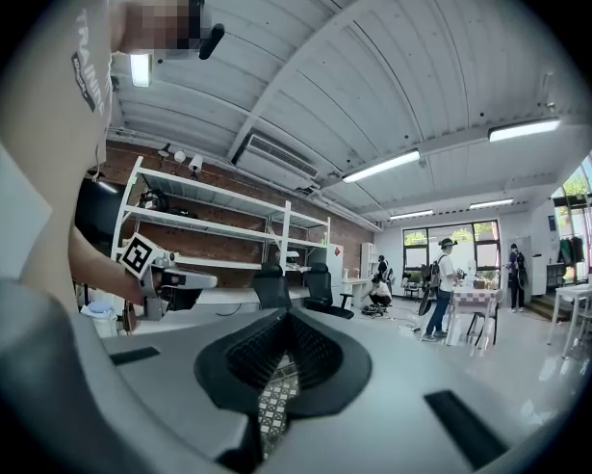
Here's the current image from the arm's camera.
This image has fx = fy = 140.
- point <387, 229> depth (from camera): 17 feet
- point <268, 187> observed depth: 9 feet
- point <243, 250> camera depth: 8 feet
- depth at point <231, 296>: 6 feet
- point <187, 324> observed depth: 5 feet
- viewer distance to point <208, 207>: 7 feet
